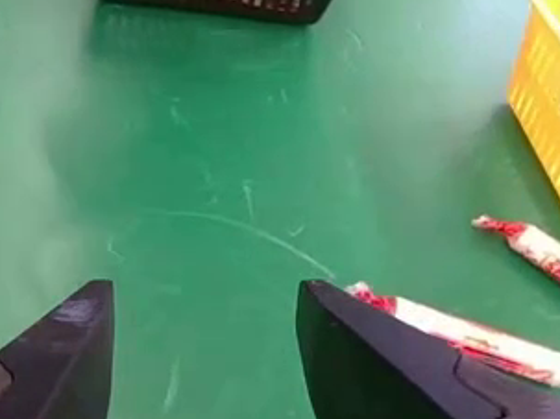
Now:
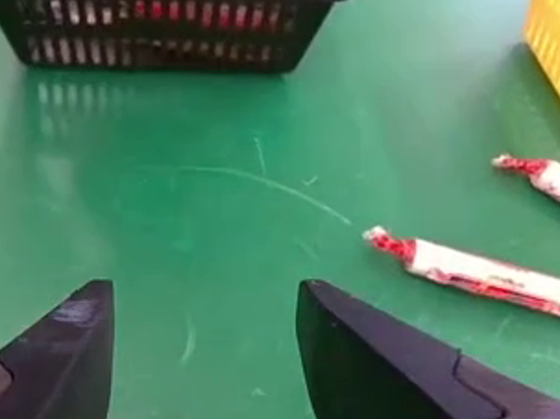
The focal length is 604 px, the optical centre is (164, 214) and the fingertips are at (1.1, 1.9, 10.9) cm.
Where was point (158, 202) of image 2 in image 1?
[149, 245]
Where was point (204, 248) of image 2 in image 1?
[191, 293]
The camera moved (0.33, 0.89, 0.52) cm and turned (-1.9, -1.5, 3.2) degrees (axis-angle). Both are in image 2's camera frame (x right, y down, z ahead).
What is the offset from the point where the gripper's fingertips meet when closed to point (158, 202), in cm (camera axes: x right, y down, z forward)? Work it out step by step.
Match in image 1: (149, 245)
Lens distortion: small
Without the rotation = (149, 245) rotated by (1.9, 1.5, -3.2) degrees = (166, 225)
Shift in y = 225 − 202 = 23 px
Pixels from centre = 225 − 214 = 11 px
Depth = (focal length × move down − pixels from centre × move ahead) / shift = (604 × 0.89 − 11 × 0.52) / 23 = (537.56 − 5.72) / 23 = 531.84 / 23 = 23.1 cm
Right of the camera = (x − centre x) × depth / focal length = (158 − 164) × 23.1 / 604 = -0.2 cm
Down from the camera = (y − centre y) × depth / focal length = (202 − 214) × 23.1 / 604 = -0.5 cm
Offset = (right, down, depth) − fingertips = (-0.2, -0.5, 23.1) − (1.1, 1.9, 10.9) = (-1.3, -2.4, 12.2) cm
If I closed now, would that point be between the fingertips? no
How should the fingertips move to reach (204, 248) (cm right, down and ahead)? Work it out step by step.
Match in image 1: (191, 293)
Lens distortion: small
Without the rotation = (191, 293) rotated by (1.9, 1.5, -3.2) degrees = (211, 271)
Shift in y = 271 − 248 = 23 px
Pixels from centre = 271 − 214 = 57 px
Depth = (focal length × move down − pixels from centre × move ahead) / shift = (604 × 0.89 − 57 × 0.52) / 23 = (537.56 − 29.64) / 23 = 507.92 / 23 = 22.1 cm
Right of the camera = (x − centre x) × depth / focal length = (204 − 164) × 22.1 / 604 = 1.5 cm
Down from the camera = (y − centre y) × depth / focal length = (248 − 214) × 22.1 / 604 = 1.2 cm
Offset = (right, down, depth) − fingertips = (1.5, 1.2, 22.1) − (1.1, 1.9, 10.9) = (0.4, -0.7, 11.2) cm
If I closed now, would that point be between the fingertips? no
